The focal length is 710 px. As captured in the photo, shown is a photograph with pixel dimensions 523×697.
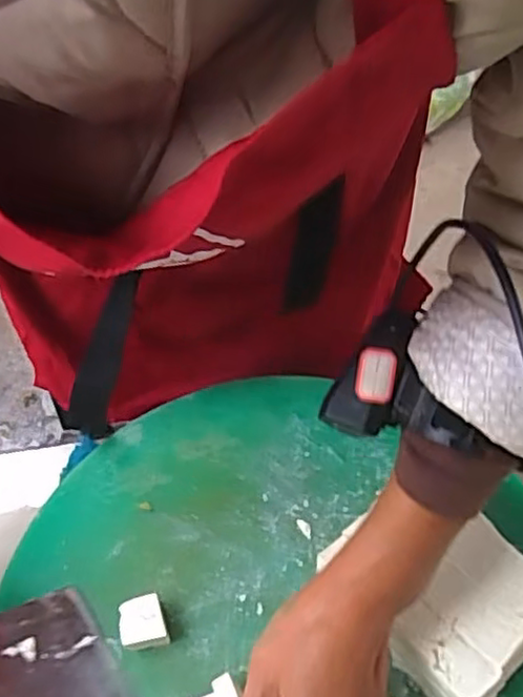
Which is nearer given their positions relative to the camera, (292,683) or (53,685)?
(292,683)

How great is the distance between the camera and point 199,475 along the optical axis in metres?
0.546

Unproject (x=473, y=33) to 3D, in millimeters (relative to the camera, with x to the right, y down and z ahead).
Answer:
(65, -97, 222)

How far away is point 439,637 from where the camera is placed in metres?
0.418

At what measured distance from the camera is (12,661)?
44.9cm

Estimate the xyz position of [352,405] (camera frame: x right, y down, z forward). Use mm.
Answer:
(48, 30, 375)

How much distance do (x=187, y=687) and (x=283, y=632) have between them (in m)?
0.121

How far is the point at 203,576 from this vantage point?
19.60 inches

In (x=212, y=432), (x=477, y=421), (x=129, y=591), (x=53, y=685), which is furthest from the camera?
(x=212, y=432)

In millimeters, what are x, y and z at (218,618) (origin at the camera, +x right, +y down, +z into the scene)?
(-29, 187, 482)

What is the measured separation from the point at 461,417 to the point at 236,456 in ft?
0.796

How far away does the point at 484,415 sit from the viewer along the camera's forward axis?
339mm

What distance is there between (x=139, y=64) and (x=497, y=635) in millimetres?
369

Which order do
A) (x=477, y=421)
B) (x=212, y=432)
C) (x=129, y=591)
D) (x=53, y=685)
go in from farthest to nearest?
(x=212, y=432)
(x=129, y=591)
(x=53, y=685)
(x=477, y=421)

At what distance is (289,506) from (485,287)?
0.806ft

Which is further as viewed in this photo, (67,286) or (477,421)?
(67,286)

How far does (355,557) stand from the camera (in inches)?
14.58

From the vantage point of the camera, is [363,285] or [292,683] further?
[363,285]

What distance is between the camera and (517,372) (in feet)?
1.106

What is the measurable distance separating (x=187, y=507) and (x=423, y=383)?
243mm

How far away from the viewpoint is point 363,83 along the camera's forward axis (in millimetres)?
227

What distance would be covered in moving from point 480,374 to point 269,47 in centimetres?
17.9

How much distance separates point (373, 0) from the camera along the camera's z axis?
212 millimetres
